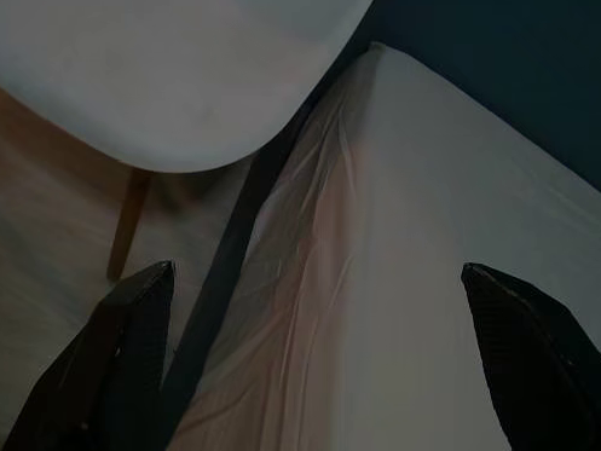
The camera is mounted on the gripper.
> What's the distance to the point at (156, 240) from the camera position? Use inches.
32.6
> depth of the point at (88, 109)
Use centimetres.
40.5
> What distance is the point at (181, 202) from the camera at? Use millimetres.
880
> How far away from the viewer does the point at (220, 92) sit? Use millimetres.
473
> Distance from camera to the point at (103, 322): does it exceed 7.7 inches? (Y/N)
N
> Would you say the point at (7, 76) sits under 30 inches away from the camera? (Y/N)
Y
